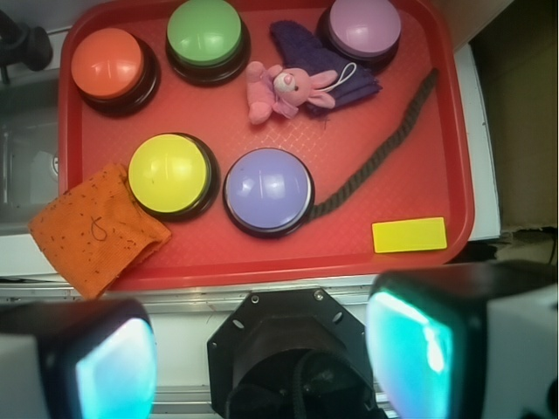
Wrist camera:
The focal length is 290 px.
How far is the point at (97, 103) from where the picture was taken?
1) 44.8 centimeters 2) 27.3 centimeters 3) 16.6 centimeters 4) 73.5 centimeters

2

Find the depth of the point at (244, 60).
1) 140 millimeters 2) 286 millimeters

2

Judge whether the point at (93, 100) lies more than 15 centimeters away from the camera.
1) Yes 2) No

1

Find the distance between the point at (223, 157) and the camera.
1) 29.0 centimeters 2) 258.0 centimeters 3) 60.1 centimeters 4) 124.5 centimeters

1

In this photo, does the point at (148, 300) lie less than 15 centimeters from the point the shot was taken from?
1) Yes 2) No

2

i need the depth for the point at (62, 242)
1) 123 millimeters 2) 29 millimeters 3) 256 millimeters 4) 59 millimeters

3

